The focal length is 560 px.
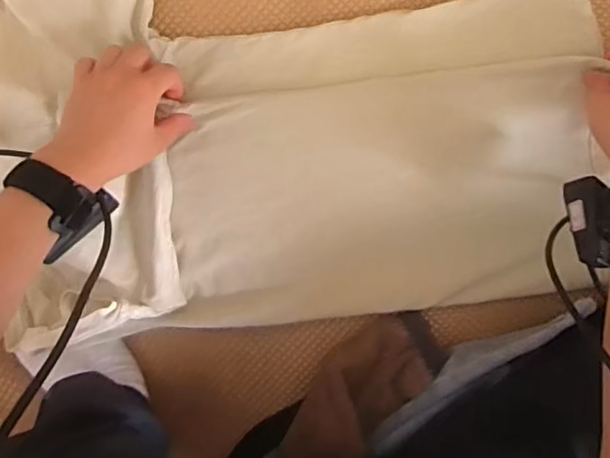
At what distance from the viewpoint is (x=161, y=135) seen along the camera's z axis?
44.3 centimetres

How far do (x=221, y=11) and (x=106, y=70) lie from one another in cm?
11.2

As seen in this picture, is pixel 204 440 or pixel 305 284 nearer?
pixel 305 284

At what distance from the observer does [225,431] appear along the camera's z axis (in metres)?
0.576

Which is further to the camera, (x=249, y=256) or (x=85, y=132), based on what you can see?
(x=249, y=256)

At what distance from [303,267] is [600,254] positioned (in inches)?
9.45

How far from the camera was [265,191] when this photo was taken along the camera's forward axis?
48.5 centimetres

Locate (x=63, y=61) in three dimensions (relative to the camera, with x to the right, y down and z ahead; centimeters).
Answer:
(-20.3, -14.2, 46.0)

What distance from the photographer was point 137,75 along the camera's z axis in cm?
43.0

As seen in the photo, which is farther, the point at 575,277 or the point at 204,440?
the point at 204,440

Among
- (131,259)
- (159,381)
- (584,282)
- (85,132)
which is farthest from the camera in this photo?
(159,381)

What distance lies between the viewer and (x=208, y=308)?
52.9cm

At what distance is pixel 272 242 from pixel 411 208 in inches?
5.01

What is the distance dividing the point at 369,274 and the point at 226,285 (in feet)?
0.428

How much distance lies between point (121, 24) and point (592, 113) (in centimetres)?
39.2

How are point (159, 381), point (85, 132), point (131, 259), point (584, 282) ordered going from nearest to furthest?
point (85, 132), point (584, 282), point (131, 259), point (159, 381)

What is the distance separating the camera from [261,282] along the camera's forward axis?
0.515 meters

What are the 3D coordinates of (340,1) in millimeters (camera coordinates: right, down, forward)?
(31, -199, 469)

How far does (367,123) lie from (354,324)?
0.194 metres

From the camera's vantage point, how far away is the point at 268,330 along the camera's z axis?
54.7cm

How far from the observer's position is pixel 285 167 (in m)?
0.480

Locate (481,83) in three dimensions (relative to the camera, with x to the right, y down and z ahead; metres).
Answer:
(0.152, -0.125, 0.466)

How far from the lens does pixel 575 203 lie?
44.4cm
